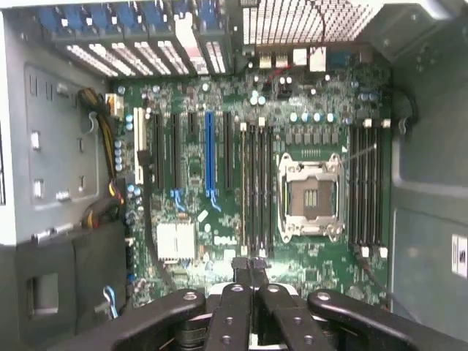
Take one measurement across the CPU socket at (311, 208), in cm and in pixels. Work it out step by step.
Real size ≈ 8.5 cm
Edge pixels: (311, 161), (311, 235)
Size in the image = 235 - 161 = 74 px
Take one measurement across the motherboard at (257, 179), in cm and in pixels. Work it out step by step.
Real size ≈ 30.5 cm
Edge pixels: (126, 181), (388, 178)
Size in the image = sqrt((388 - 126)^2 + (181 - 178)^2) = 262 px
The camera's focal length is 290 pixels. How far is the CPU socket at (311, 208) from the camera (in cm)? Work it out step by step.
Distance from the camera = focal length * real size / size in the image = 290 * 8.5 / 74 = 33.3 cm
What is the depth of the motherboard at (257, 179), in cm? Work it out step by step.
Distance from the camera = focal length * real size / size in the image = 290 * 30.5 / 262 = 33.8 cm
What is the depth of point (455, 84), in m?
0.225
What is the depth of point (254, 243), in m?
0.334
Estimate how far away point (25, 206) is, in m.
0.212
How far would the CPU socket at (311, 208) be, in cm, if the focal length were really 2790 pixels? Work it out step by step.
Distance from the camera = focal length * real size / size in the image = 2790 * 8.5 / 74 = 320.5 cm
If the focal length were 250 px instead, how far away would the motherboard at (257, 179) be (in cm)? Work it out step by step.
Distance from the camera = focal length * real size / size in the image = 250 * 30.5 / 262 = 29.1 cm
